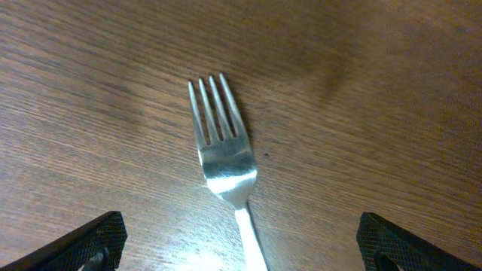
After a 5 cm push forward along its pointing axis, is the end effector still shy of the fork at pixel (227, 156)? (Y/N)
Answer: N.
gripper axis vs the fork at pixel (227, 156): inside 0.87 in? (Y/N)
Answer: Y.
